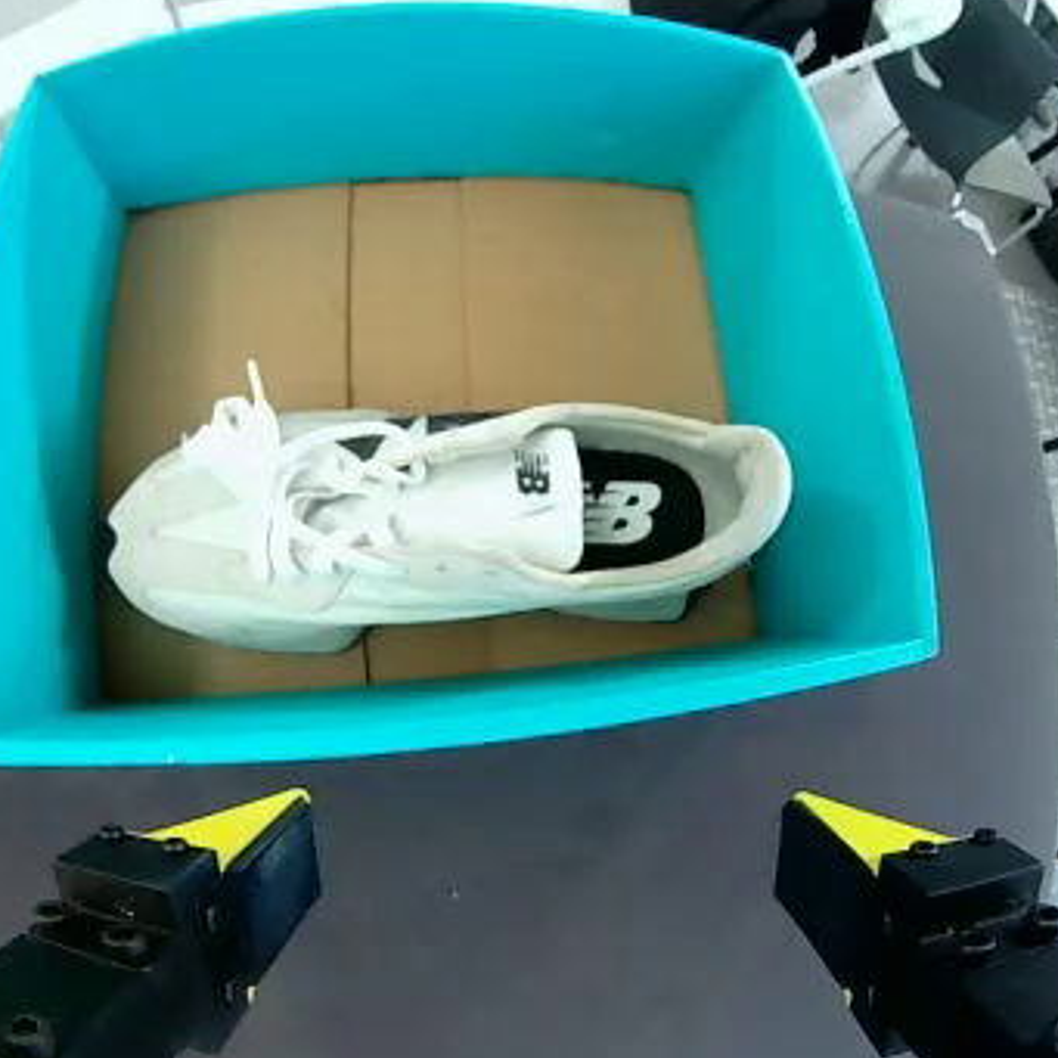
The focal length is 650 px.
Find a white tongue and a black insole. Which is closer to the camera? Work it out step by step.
White tongue: at (513, 501), depth ≈ 22.6 cm
Black insole: at (643, 504), depth ≈ 27.5 cm
Compare the depths: 22.6 < 27.5
Answer: white tongue
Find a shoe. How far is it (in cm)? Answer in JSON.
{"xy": [293, 532], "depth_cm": 22.2}
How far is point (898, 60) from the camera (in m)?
0.831
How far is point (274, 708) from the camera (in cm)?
22.8
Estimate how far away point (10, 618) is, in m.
0.193
